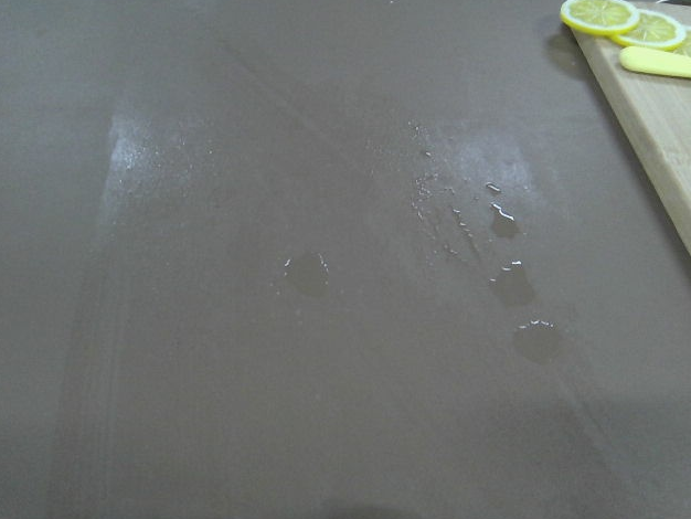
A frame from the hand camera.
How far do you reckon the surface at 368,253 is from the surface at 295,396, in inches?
3.5 in
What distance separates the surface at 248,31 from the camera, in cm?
40.0 cm
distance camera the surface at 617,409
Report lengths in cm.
24.0 cm
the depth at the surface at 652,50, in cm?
36.7 cm
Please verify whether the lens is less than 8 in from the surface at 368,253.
no
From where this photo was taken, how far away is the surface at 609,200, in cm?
31.7 cm
